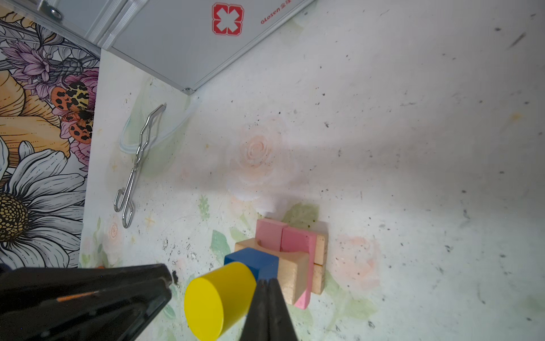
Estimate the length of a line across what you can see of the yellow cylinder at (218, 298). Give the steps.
True size ≈ 2.9 cm
Opposite edges: (200, 276), (237, 320)
Size in pixels = √((237 − 200)² + (320 − 276)²) = 57 px
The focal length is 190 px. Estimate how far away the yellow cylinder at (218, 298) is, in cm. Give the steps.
Distance = focal length × true size / size in pixels = 190 × 2.9 / 57 = 9.7 cm
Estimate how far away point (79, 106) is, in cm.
52.3
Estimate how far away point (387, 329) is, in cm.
15.6
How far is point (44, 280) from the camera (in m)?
0.100
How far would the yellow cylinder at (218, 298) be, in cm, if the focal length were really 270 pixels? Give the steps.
Distance = focal length × true size / size in pixels = 270 × 2.9 / 57 = 13.7 cm
